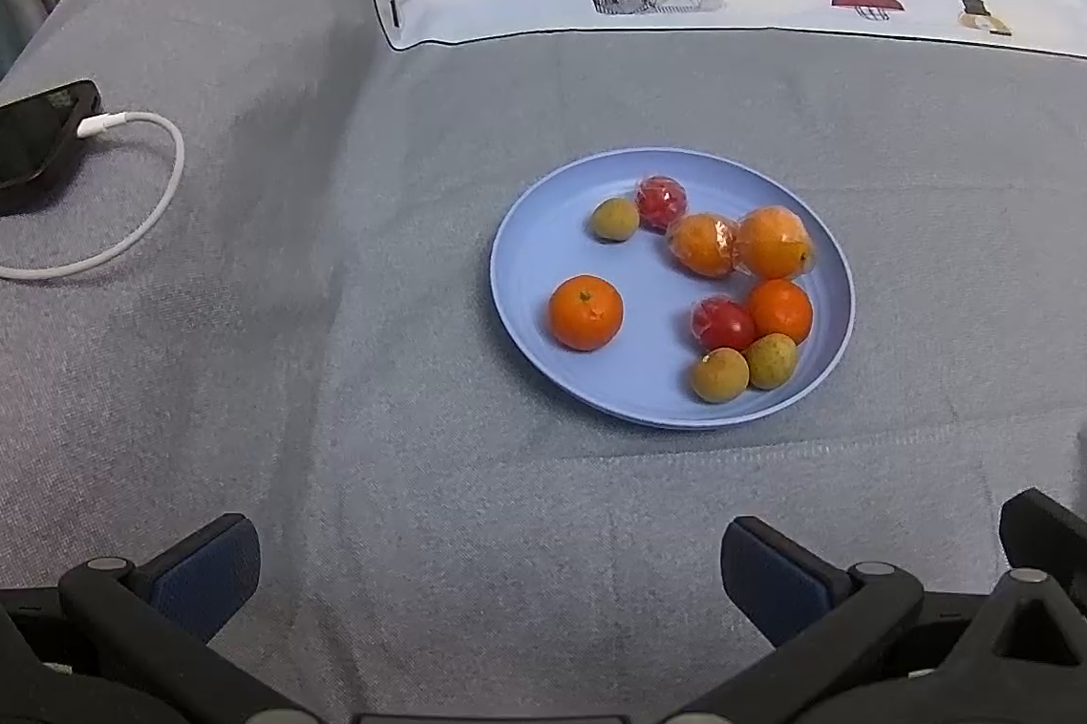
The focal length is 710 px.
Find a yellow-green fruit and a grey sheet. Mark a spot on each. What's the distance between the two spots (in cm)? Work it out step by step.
Yellow-green fruit: pixel (719, 373), depth ≈ 33.4 cm
Grey sheet: pixel (1059, 236), depth ≈ 38.8 cm
Difference in the image plane ≈ 31.0 cm
Depth difference = 38.8 - 33.4 = 5.4 cm
Total distance = √(difference in the image plane² + depth difference²) = √(31.0² + 5.4²) = 31.5 cm
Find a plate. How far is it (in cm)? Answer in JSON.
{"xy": [635, 378], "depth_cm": 35.6}
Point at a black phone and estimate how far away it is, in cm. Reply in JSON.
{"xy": [3, 159], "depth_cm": 24.5}
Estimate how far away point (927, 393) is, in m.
0.334
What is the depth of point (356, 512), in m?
0.322
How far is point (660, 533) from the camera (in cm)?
31.0
